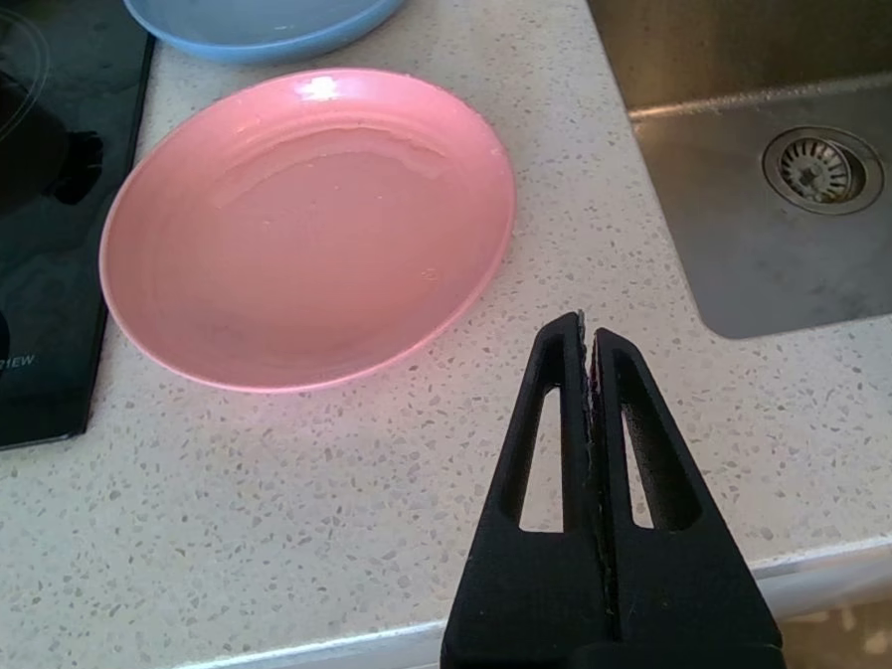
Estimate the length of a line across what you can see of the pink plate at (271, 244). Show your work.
True size ~ 20.4 cm
Edge pixels: (110, 307), (506, 154)
Size in the image = sqrt((506 - 110)**2 + (307 - 154)**2) = 425 px
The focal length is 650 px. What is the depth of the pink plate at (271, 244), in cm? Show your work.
Distance from the camera = focal length * true size / size in the image = 650 * 20.4 / 425 = 31.2 cm
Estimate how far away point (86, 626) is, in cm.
25.8
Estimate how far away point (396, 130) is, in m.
0.364
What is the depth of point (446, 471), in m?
0.280
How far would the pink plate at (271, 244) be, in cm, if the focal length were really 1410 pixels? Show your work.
Distance from the camera = focal length * true size / size in the image = 1410 * 20.4 / 425 = 67.7 cm
